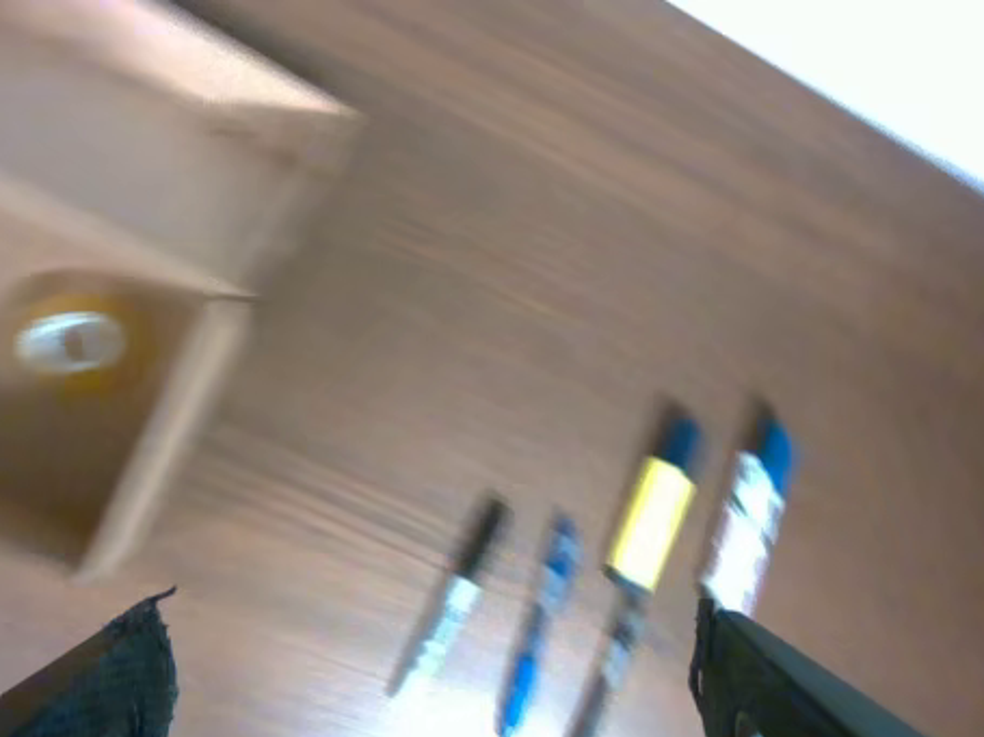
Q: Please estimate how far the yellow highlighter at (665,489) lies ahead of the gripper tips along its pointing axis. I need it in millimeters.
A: 315 mm
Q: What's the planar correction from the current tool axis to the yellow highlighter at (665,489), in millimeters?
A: right by 144 mm; down by 178 mm
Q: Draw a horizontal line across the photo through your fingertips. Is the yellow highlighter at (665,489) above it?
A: yes
